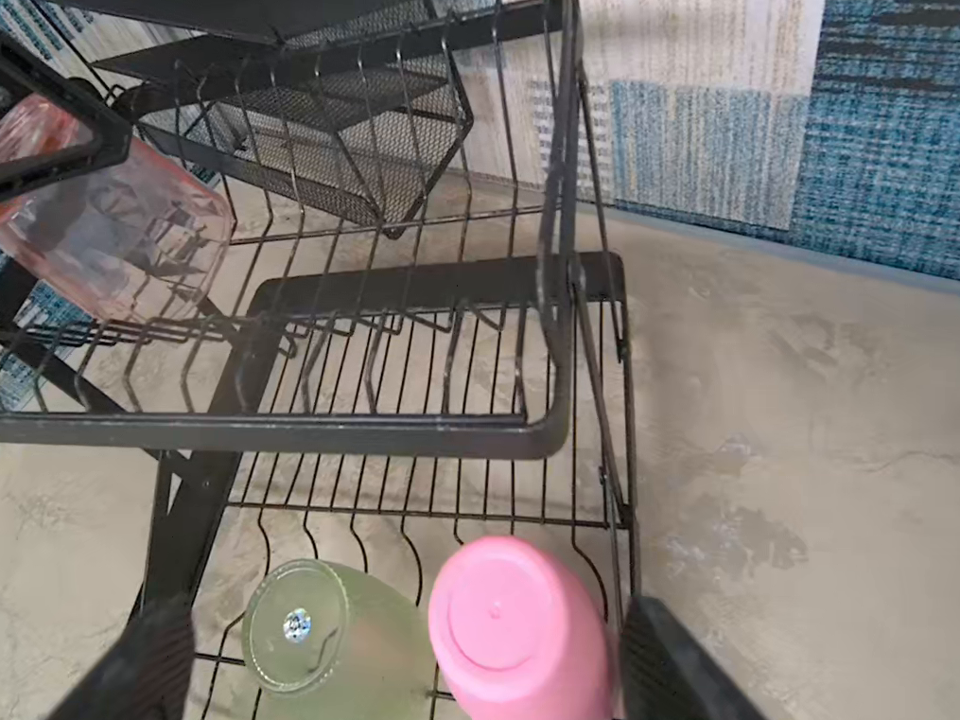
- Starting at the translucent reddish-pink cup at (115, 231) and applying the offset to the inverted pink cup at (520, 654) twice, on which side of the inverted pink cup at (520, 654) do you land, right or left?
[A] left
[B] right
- B
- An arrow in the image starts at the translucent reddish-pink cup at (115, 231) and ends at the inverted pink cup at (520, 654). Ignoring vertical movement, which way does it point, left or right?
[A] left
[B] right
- B
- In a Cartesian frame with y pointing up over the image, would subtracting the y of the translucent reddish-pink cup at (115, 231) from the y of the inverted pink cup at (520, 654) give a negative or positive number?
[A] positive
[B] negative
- B
